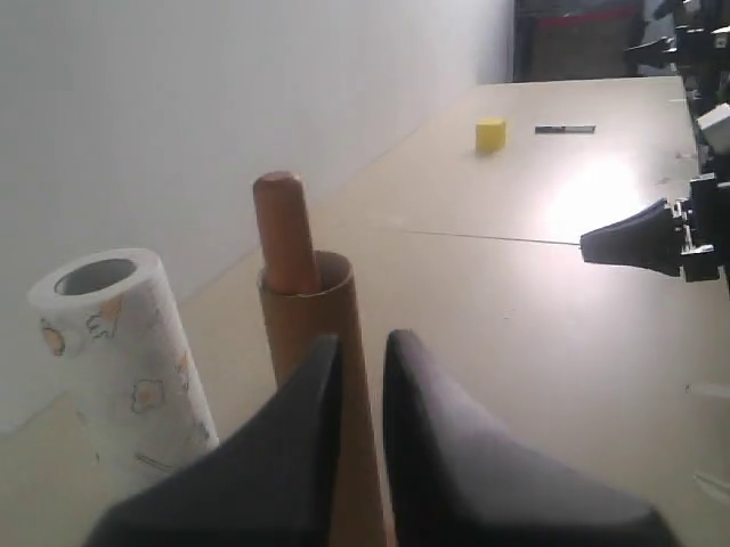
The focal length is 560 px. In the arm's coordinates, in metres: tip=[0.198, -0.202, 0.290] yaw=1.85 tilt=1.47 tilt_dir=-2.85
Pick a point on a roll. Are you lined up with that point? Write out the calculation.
Roll: at (120, 353)
Spot straight below the gripper: below the picture
Offset right in the picture ≈ -0.162 m
Offset up in the picture ≈ 0.189 m
Picture right, in the arm's axes = (cos(yaw), sin(yaw)) = (cos(1.85), sin(1.85)) = (-0.276, 0.961)
Picture up, in the arm's axes = (-sin(yaw), cos(yaw)) = (-0.961, -0.276)
Move = offset right · picture right + offset up · picture up = -0.162 · (-0.276, 0.961) + 0.189 · (-0.961, -0.276) = (-0.137, -0.208) m
Goal = tip + move = (0.198, -0.202) + (-0.137, -0.208) = (0.061, -0.410) m
Distance to move = √((-0.137)² + (-0.208)²) = 0.249 m
Lined up (within 0.02 m)? 0.249 ≥ 0.02, so no
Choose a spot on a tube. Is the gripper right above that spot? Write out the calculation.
Tube: at (314, 307)
Spot straight below the gripper: below the picture
Offset right in the picture ≈ -0.032 m
Offset up in the picture ≈ 0.136 m
Picture right, in the arm's axes = (cos(yaw), sin(yaw)) = (cos(1.85), sin(1.85)) = (-0.276, 0.961)
Picture up, in the arm's axes = (-sin(yaw), cos(yaw)) = (-0.961, -0.276)
Move = offset right · picture right + offset up · picture up = -0.032 · (-0.276, 0.961) + 0.136 · (-0.961, -0.276) = (-0.122, -0.068) m
Goal = tip + move = (0.198, -0.202) + (-0.122, -0.068) = (0.076, -0.270) m
Distance to move = √((-0.122)² + (-0.068)²) = 0.140 m
Lined up (within 0.02 m)? 0.140 ≥ 0.02, so no
